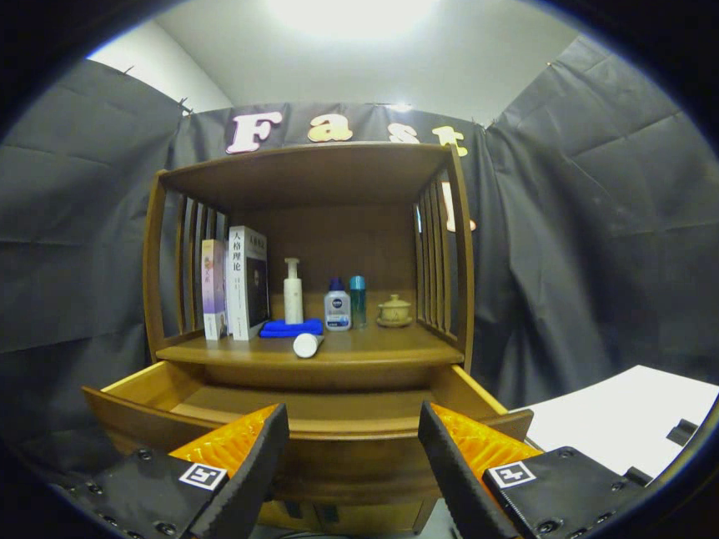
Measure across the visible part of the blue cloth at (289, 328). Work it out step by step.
True span ≈ 13.3 cm
Endpoints: (261, 329), (322, 327)
Span in pixels = √((322 - 261)² + (329 - 327)²) = 61 px
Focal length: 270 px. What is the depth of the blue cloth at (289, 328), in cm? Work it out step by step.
Depth = focal length · true span / span in pixels = 270 · 13.3 / 61 = 58.9 cm
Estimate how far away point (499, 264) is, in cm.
115.8
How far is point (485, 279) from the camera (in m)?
1.191
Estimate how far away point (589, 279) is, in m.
0.721
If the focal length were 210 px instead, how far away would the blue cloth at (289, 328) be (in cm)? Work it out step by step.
Depth = focal length · true span / span in pixels = 210 · 13.3 / 61 = 45.8 cm
